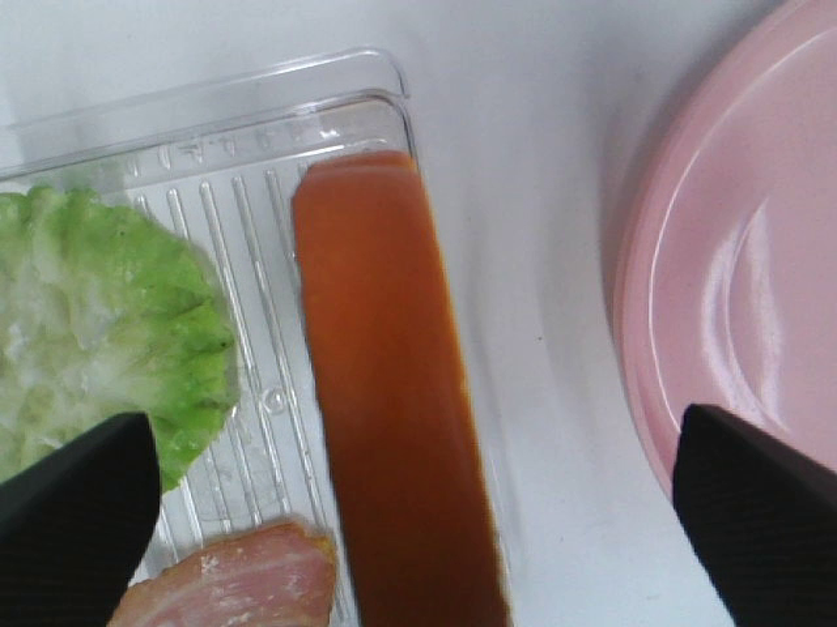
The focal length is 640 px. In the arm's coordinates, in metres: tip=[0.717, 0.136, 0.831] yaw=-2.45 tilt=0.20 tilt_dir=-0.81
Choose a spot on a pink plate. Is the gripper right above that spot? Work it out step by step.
Pink plate: pixel (727, 294)
Spot straight below the gripper: (415, 454)
Offset right in the image ≈ 0.100 m
Offset up in the image ≈ 0.016 m
Image right, in the arm's axes = (cos(yaw), sin(yaw)) = (cos(-2.45), sin(-2.45)) = (-0.770, -0.638)
Image up, in the arm's axes = (-sin(yaw), cos(yaw)) = (0.638, -0.770)
Move = offset right × image right + offset up × image up = 0.100 × (-0.770, -0.638) + 0.016 × (0.638, -0.770) = (-0.067, -0.076) m
Target = tip + move = (0.717, 0.136) + (-0.067, -0.076) = (0.650, 0.060) m
Length of the move = √((-0.067)² + (-0.076)²) = 0.101 m
Lined up (within 0.02 m)? 0.101 ≥ 0.02, so no
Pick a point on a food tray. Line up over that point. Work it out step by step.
Food tray: pixel (211, 157)
Spot straight below the gripper: (415, 454)
Offset right in the image ≈ -0.068 m
Offset up in the image ≈ 0.056 m
Image right, in the arm's axes = (cos(yaw), sin(yaw)) = (cos(-2.45), sin(-2.45)) = (-0.770, -0.638)
Image up, in the arm's axes = (-sin(yaw), cos(yaw)) = (0.638, -0.770)
Move = offset right × image right + offset up × image up = -0.068 × (-0.770, -0.638) + 0.056 × (0.638, -0.770) = (0.088, 0.000) m
Target = tip + move = (0.717, 0.136) + (0.088, 0.000) = (0.805, 0.136) m
Length of the move = √(0.088² + 0.000²) = 0.088 m
Lined up already (within 0.02 m)? 0.088 ≥ 0.02, so no
